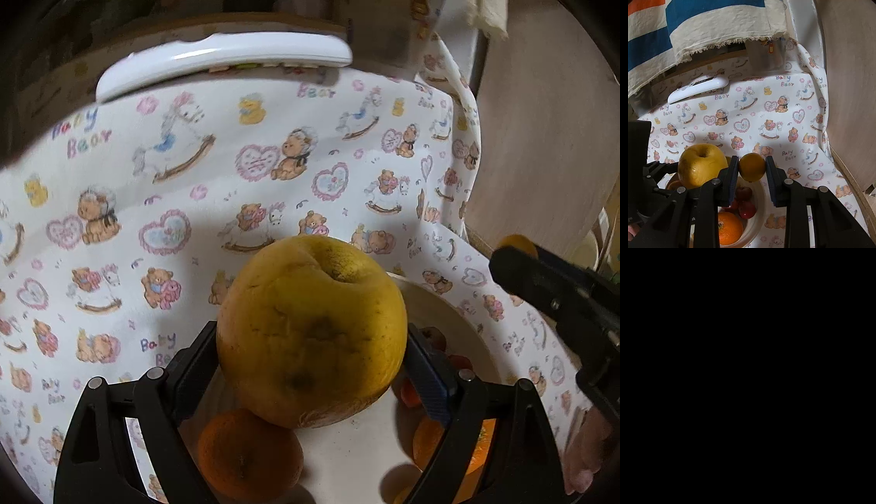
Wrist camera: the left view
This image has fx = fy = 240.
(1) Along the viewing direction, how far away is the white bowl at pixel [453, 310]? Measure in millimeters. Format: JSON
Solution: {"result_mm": 141}
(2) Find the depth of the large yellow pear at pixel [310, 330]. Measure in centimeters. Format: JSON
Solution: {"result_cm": 7.1}
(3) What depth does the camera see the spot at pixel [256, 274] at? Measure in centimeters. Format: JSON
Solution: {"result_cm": 8.3}
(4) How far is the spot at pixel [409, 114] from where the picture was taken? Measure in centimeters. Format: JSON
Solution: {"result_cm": 17.7}
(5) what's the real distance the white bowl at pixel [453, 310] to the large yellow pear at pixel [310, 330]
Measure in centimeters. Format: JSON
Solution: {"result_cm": 12.3}
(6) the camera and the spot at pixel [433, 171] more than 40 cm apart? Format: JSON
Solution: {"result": false}
